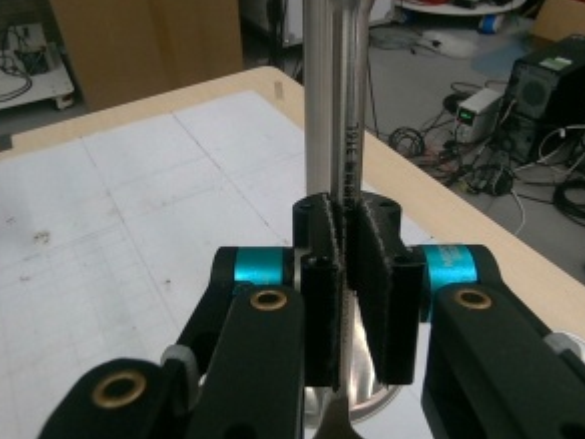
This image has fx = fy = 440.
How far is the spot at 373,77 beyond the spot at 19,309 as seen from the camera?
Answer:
about 1.734m
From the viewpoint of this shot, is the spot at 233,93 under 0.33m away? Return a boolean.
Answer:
false
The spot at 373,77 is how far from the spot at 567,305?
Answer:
about 1.896m
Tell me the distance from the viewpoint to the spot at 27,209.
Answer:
about 0.483m
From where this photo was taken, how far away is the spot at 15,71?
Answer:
about 1.945m
